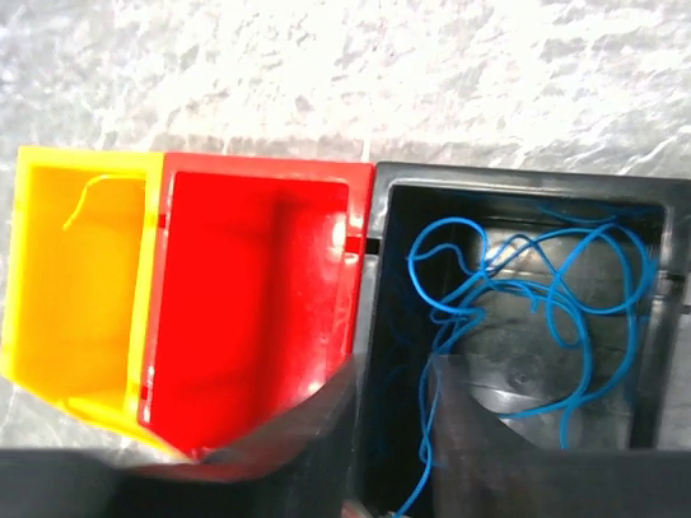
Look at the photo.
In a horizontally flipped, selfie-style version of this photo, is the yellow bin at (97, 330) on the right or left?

right

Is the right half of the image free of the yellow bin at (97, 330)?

yes

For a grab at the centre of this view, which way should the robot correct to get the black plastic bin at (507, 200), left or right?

right

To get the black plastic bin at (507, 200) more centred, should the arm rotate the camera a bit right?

yes

